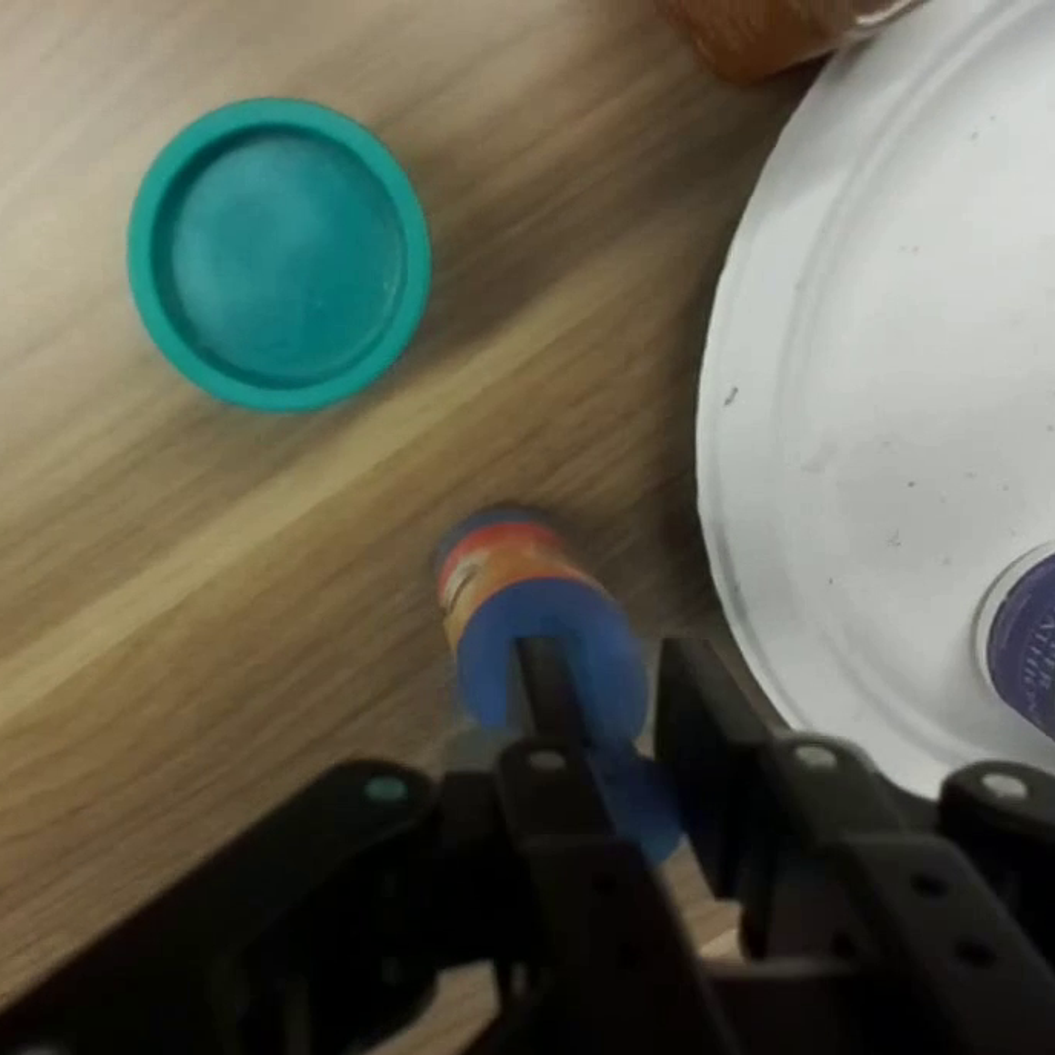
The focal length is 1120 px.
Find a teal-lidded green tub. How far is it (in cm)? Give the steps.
Pixel: (279, 255)
Endpoints: (167, 145), (388, 366)
Apparent size = √((388 - 167)² + (366 - 145)²) = 313 px
True size ≈ 5.0 cm
Depth = focal length · true size / apparent size = 1120 · 5.0 / 313 = 17.9 cm
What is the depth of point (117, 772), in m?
0.279
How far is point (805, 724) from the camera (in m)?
0.251
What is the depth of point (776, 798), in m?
0.122
